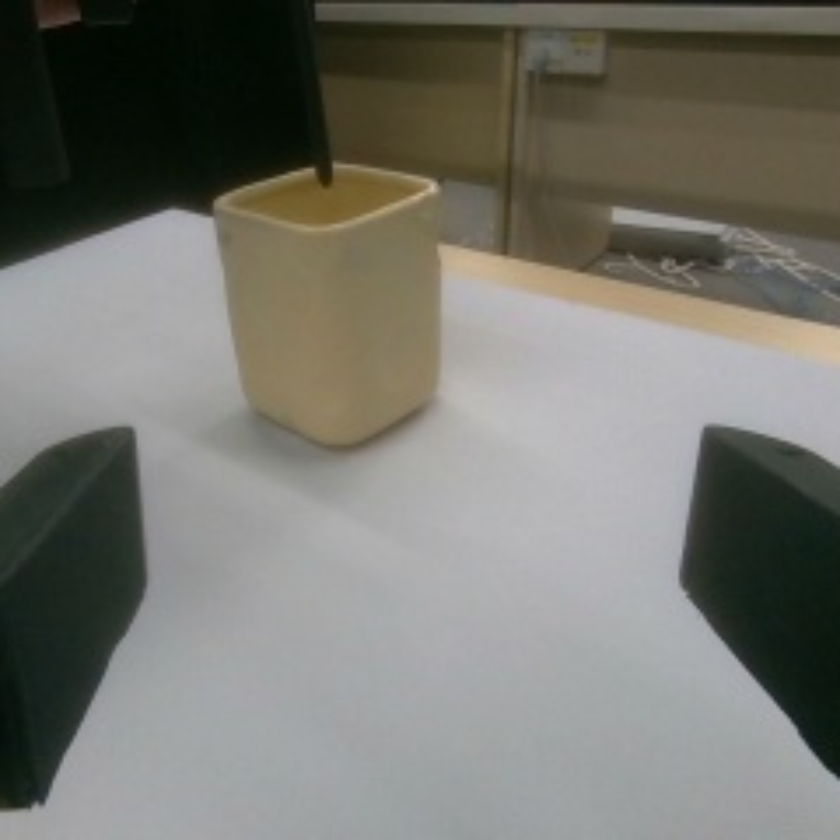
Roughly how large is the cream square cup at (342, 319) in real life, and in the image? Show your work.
Physical size ≈ 12.7 cm
Endpoints: (323, 189), (360, 438)
Size in the image = √((360 - 323)² + (438 - 189)²) = 252 px
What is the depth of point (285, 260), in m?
0.313
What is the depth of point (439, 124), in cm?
180.8
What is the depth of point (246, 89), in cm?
116.1
